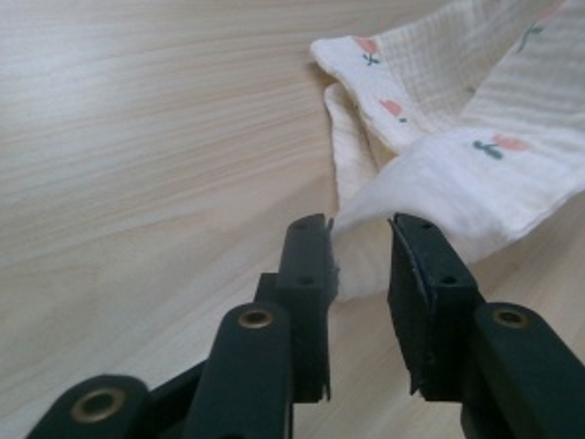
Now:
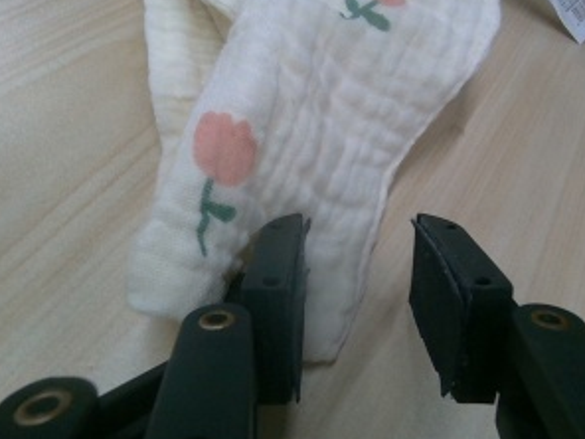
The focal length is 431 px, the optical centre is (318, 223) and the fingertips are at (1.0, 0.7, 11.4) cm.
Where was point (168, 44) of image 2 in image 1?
[347, 153]
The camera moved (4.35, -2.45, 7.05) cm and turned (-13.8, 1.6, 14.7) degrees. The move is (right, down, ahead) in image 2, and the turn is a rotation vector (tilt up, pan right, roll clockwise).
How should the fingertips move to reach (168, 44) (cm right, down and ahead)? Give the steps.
Same point in image 1: (347, 153)
Lens distortion: small
Corrected for the turn = (347, 153) rotated by (13.8, -1.6, -14.7) degrees = (303, 37)
Shift in x = 303 - 168 = 135 px
Pixels from centre = 303 - 318 = -15 px
Depth = (focal length * move right - pixels from centre * move ahead) / shift = (431 * 4.35 - (-15) * 7.05) / 135 = (1874.85 - (-105.75)) / 135 = 1980.6 / 135 = 14.7 cm
Right of the camera = (x - centre x) * depth / focal length = (168 - 318) * 14.7 / 431 = -5.1 cm
Down from the camera = (y - centre y) * depth / focal length = (44 - 223) * 14.7 / 431 = -6.1 cm
From the fingertips = (right, down, depth) - fingertips = (-5.1, -6.1, 14.7) - (1.0, 0.7, 11.4) = (-6.1, -6.8, 3.3) cm
Would closing now pinch that exact spot? no
